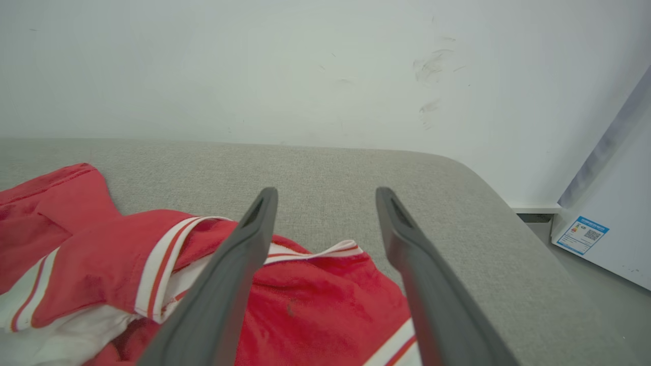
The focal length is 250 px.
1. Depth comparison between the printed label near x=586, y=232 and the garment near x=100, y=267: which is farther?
It would be the printed label.
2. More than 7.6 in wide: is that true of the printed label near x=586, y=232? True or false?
False
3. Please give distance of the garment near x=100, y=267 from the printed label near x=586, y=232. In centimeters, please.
About 99.4 cm, straight-line.
